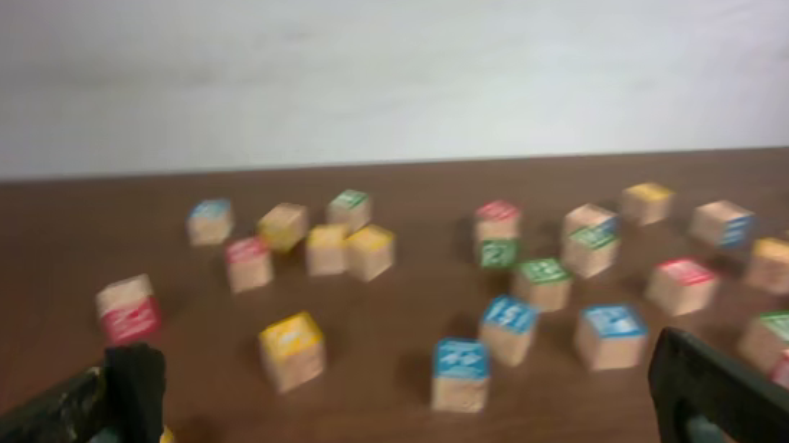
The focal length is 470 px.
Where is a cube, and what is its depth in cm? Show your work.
Position in the image: (460, 358)
Endpoints: (458, 412), (463, 340)
Span in pixels = √((463 - 458)² + (412 - 340)²) = 72 px
True span ≈ 4.4 cm
Distance from the camera = focal length × true span / span in pixels = 470 × 4.4 / 72 = 28.7 cm
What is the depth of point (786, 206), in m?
0.524
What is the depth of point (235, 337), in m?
0.350
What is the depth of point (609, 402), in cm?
29.8
